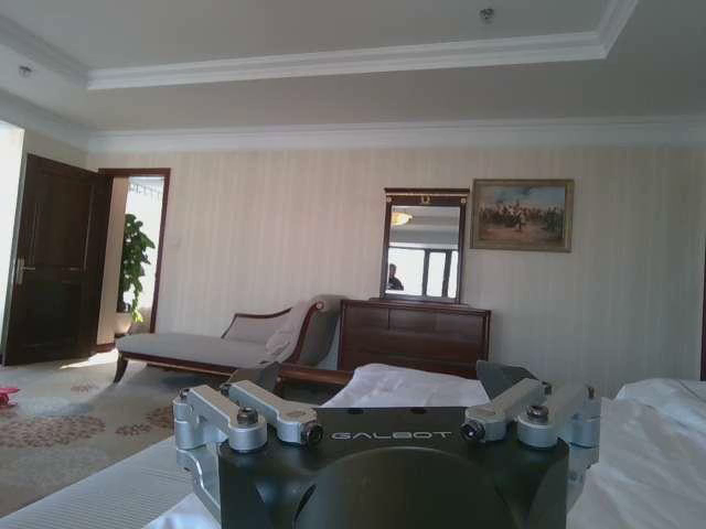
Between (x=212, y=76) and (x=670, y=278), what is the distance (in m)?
3.83

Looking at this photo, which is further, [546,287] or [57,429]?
[546,287]

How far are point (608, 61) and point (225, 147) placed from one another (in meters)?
3.33

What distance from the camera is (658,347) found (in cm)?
329.1

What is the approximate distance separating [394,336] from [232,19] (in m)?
2.44

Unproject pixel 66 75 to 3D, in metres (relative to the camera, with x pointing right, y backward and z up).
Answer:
(-2.272, -3.405, 1.535)

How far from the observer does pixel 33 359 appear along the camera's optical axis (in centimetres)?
413.2

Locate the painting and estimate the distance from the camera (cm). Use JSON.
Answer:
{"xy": [521, 215], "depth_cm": 361.0}

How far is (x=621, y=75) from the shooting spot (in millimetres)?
2837

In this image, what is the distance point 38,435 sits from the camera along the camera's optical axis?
7.951 feet

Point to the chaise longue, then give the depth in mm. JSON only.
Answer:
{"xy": [222, 343], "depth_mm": 3841}

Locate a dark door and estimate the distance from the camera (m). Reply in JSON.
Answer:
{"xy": [49, 258], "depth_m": 4.227}

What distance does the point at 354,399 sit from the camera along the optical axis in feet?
4.43

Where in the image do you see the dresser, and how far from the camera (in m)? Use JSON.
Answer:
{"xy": [415, 336], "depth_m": 3.301}

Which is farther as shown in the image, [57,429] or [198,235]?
[198,235]

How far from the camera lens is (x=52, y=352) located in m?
4.29

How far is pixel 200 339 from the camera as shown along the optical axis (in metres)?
3.90

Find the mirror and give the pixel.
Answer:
(424, 245)

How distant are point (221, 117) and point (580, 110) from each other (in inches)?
121.72

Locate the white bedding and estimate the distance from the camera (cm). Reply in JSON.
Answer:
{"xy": [415, 385], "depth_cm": 155.6}

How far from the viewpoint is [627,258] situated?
3394 mm

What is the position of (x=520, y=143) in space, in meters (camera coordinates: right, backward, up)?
(1.398, -3.656, 1.064)

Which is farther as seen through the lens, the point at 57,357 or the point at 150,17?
the point at 57,357
